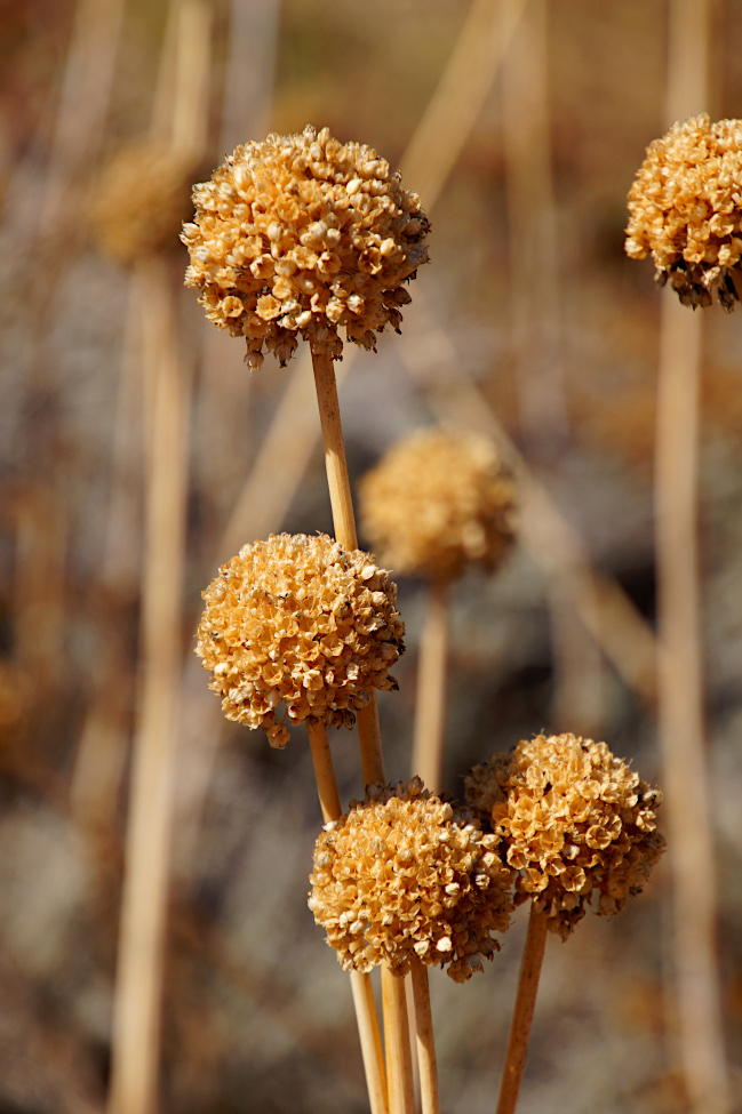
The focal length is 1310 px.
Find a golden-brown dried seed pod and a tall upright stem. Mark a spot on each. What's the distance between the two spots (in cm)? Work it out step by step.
Golden-brown dried seed pod: at (303, 243), depth: about 13.4 cm
Tall upright stem: at (346, 537), depth: about 14.0 cm
Offset in the image plane: about 3.0 cm
Depth offset = 14.0 - 13.4 = 0.6 cm
Straight-line distance = sqrt(offset in the image plane^2 + depth offset^2) = sqrt(3.0^2 + 0.6^2) = 3.1 cm
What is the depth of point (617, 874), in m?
0.143
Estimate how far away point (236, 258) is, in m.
0.135
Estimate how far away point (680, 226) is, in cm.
14.1
